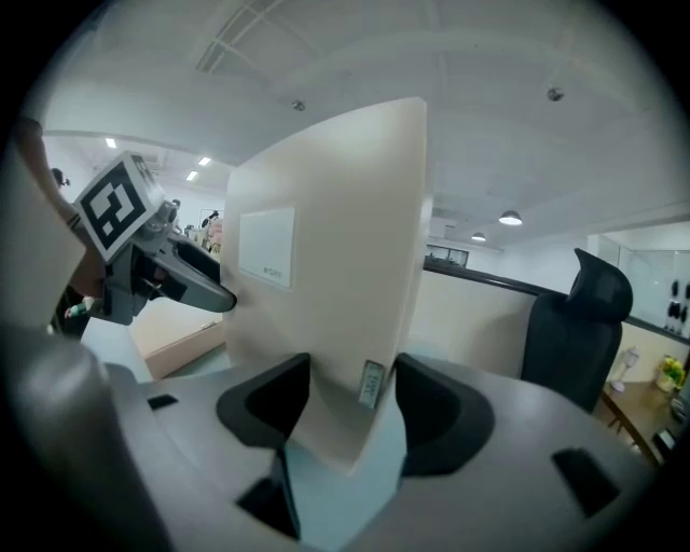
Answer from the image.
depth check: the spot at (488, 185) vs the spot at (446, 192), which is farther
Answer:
spot at (446, 192)
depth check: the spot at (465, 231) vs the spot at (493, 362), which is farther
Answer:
spot at (465, 231)
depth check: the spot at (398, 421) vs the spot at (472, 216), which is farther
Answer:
spot at (472, 216)
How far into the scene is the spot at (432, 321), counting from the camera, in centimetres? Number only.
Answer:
49
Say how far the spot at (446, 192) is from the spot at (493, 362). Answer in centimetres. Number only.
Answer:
540
